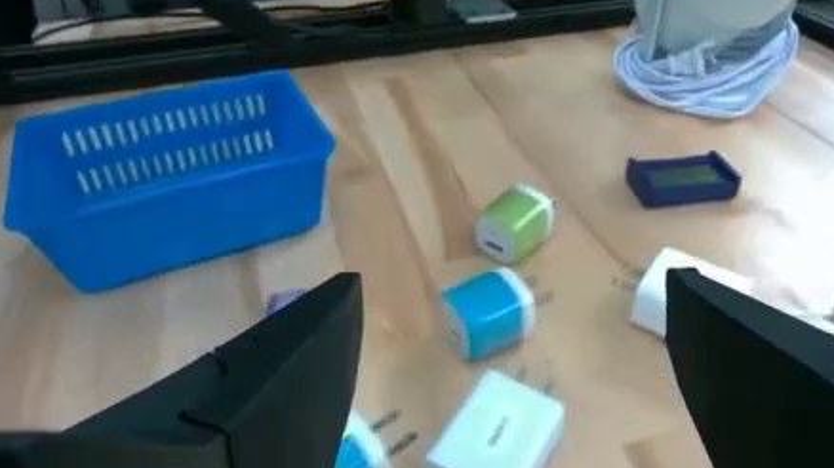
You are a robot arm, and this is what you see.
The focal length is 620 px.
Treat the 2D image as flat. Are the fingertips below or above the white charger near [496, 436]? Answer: Above
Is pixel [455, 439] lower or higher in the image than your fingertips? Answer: Lower
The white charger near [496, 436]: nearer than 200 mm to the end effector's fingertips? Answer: Yes
